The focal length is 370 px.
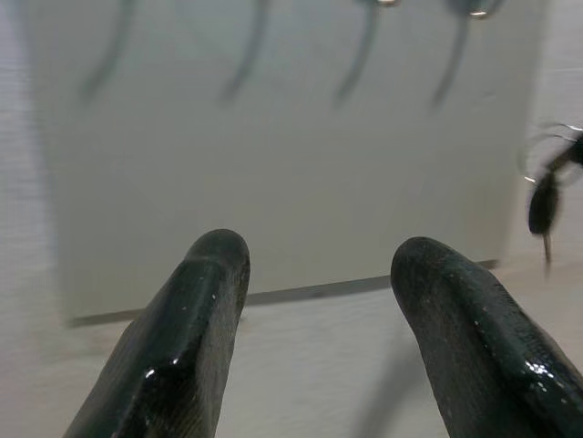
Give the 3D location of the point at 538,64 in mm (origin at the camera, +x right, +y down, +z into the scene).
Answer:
(150, -94, 228)

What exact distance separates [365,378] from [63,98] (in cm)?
25.4

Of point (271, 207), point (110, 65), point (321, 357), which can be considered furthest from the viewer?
point (321, 357)

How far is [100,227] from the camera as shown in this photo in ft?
0.60

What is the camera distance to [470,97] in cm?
22.0

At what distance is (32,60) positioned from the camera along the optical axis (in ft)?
0.51

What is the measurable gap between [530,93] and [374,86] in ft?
0.36

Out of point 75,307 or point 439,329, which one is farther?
point 75,307

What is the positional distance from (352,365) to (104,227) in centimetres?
18.7

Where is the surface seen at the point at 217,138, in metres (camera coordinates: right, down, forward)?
(-0.039, -0.039, 0.186)

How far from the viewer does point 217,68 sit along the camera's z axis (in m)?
0.18

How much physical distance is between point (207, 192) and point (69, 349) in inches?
4.48

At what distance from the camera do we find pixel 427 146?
221 millimetres

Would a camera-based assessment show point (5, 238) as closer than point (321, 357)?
Yes

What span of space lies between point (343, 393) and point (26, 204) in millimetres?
231

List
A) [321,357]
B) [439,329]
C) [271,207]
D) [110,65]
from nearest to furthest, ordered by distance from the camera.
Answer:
1. [439,329]
2. [110,65]
3. [271,207]
4. [321,357]

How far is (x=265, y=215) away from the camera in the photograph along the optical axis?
204mm

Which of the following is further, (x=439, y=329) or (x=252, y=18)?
(x=252, y=18)

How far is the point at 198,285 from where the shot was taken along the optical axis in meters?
0.07

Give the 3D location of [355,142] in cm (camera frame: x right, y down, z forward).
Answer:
(3.3, -4.1, 20.7)

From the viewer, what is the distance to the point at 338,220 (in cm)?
21.8

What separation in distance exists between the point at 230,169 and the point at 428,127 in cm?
11.8

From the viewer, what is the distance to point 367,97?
20.2 cm
